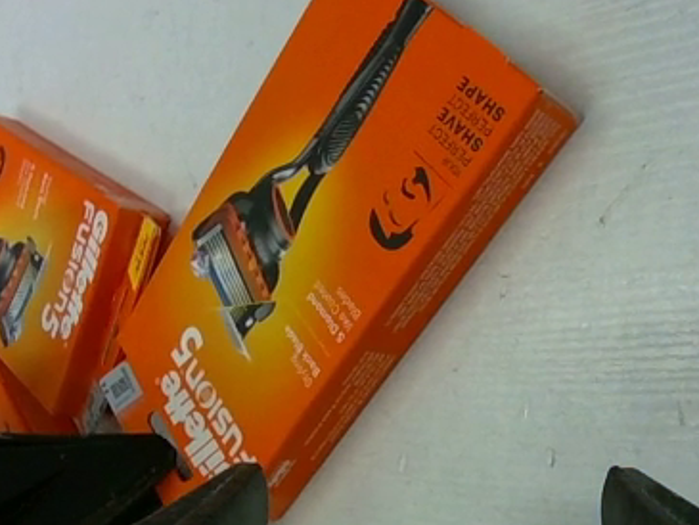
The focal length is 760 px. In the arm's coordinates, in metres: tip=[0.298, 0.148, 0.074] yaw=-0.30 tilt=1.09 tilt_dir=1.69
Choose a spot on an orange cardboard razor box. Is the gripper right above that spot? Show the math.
Orange cardboard razor box: at (393, 136)
Going straight down, the gripper lands at: (586, 459)
Offset right in the image ≈ -0.049 m
Offset up in the image ≈ 0.095 m
Image right, in the arm's axes = (cos(yaw), sin(yaw)) = (cos(-0.30), sin(-0.30)) = (0.955, -0.296)
Image up, in the arm's axes = (-sin(yaw), cos(yaw)) = (0.296, 0.955)
Move = offset right × image right + offset up × image up = -0.049 × (0.955, -0.296) + 0.095 × (0.296, 0.955) = (-0.019, 0.105) m
Target = tip + move = (0.298, 0.148) + (-0.019, 0.105) = (0.279, 0.253) m
Distance to move = √((-0.019)² + 0.105²) = 0.107 m
Lined up (within 0.02 m)? 0.107 ≥ 0.02, so no
